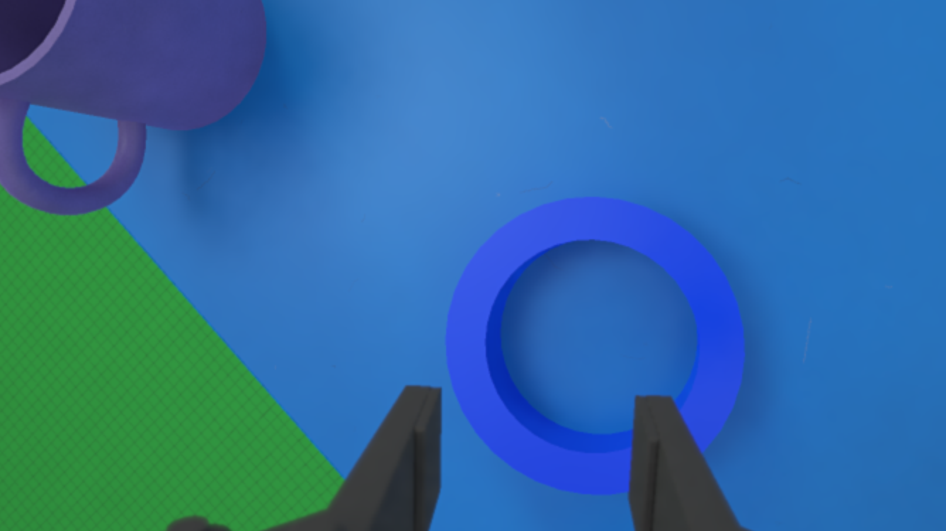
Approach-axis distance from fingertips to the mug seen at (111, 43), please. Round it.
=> ~4 in
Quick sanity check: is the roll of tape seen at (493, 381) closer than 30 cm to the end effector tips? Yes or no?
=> Yes
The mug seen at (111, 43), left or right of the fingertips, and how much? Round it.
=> 5 in to the left
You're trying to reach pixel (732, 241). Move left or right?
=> Right
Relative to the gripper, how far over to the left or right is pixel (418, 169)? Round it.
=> 2 in to the left
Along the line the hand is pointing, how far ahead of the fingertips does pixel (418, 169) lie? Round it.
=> ~6 in
